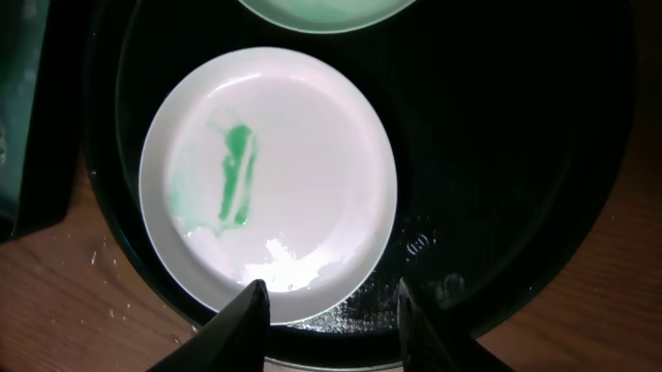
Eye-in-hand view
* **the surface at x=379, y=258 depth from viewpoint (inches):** 8.4
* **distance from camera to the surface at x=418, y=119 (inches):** 8.5
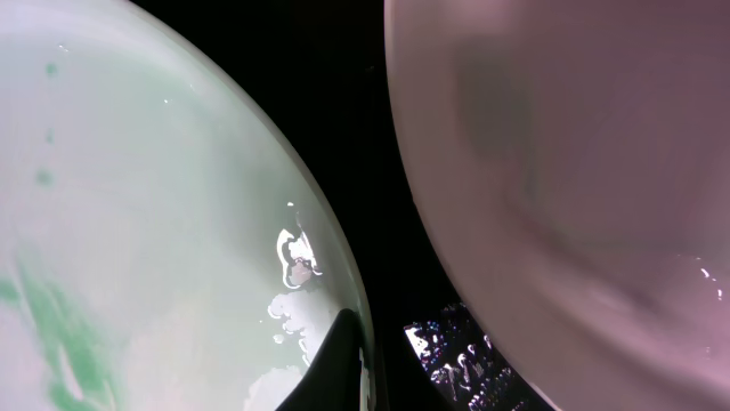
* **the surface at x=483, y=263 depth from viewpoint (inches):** 3.1
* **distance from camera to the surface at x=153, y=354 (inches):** 4.4
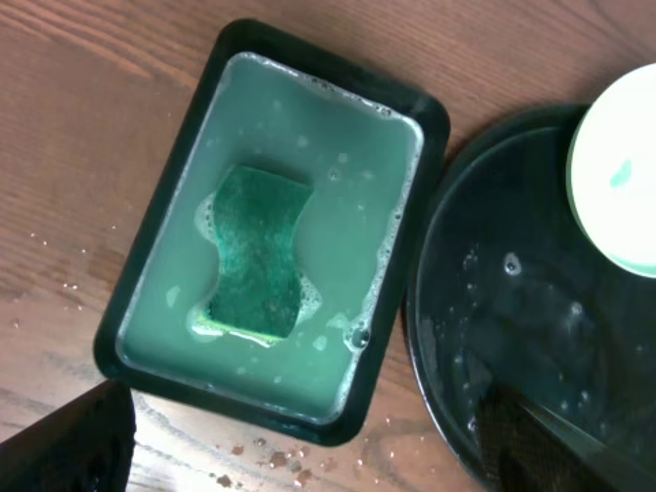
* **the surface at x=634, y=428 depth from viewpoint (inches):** 15.7
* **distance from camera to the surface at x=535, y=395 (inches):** 15.1
